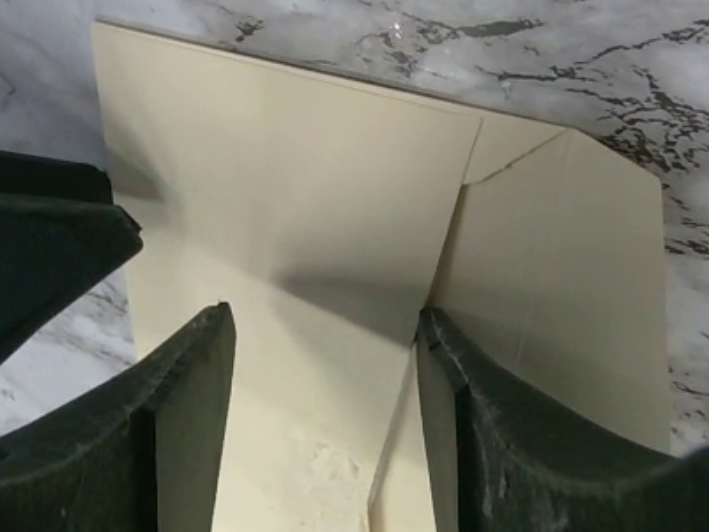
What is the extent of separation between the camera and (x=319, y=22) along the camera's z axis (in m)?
0.13

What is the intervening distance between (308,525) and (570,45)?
15.9cm

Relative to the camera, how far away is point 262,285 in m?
0.17

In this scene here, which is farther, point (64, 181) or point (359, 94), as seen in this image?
point (64, 181)

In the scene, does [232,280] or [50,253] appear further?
[232,280]

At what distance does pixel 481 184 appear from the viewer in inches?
5.15

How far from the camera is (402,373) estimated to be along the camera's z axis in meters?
0.16

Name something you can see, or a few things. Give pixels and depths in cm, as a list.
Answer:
- folded panel (564, 280): 13.1 cm
- envelope (283, 182): 15.4 cm

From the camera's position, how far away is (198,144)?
0.16 m

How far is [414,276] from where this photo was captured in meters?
0.15

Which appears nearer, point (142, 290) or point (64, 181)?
point (64, 181)

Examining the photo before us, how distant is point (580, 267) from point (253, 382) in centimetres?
9.9

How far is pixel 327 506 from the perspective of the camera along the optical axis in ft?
0.66

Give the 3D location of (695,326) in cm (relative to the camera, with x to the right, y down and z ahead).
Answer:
(6.1, 1.1, 12.4)

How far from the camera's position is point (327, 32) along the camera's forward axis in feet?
0.43

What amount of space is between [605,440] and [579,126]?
59mm

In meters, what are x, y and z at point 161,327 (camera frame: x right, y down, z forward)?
(-0.056, 0.018, 0.202)

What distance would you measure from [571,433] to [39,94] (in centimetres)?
16.1
